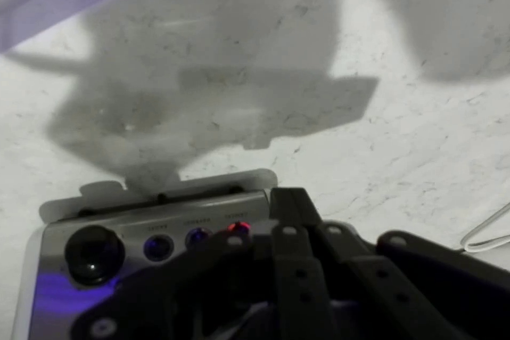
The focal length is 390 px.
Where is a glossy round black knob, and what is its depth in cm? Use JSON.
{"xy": [93, 256], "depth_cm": 19.4}
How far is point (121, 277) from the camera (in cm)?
19.9
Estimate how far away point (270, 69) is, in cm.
19.4
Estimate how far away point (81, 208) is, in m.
0.257
